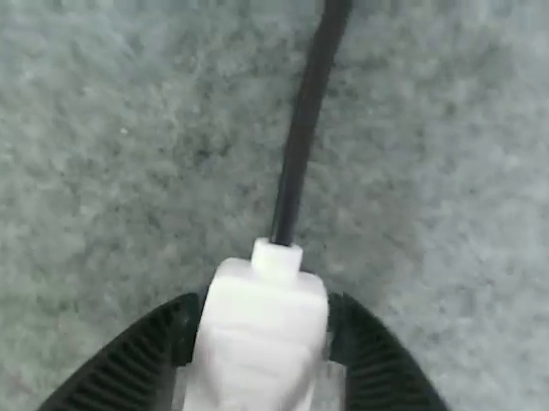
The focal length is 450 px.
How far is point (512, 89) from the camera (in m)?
0.13
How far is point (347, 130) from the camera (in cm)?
13.1
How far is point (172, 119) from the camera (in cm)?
12.9
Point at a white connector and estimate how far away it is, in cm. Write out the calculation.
Position in the image: (262, 333)
Endpoints: (196, 340), (316, 367)
Span in pixels = √((316 - 196)² + (367 - 340)²) = 123 px
Physical span ≈ 3.0 cm
Distance from the camera = focal length · physical span / span in pixels = 450 · 3.0 / 123 = 11.0 cm
